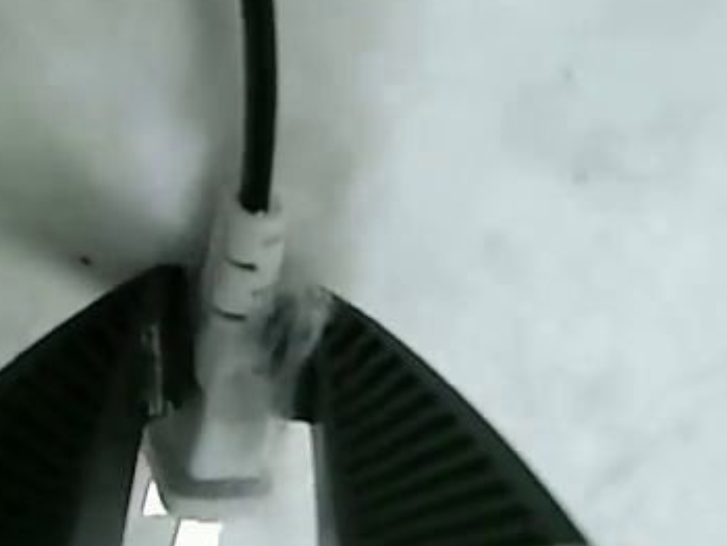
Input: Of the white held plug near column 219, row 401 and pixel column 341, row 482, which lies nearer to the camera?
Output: pixel column 341, row 482
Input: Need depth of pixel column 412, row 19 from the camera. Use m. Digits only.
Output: 0.098
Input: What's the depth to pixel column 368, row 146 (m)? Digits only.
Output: 0.108
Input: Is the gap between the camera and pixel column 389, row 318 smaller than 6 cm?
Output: No
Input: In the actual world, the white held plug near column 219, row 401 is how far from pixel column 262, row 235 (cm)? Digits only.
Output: 2.5
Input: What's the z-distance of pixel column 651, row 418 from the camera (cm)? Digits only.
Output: 14.0
